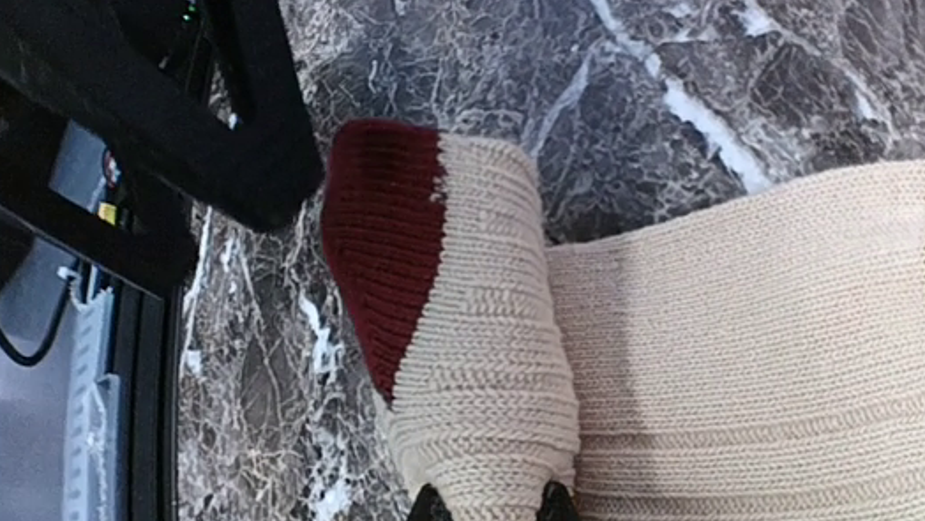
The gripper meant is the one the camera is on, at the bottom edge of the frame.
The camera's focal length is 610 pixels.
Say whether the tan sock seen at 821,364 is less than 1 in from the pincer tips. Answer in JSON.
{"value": false}

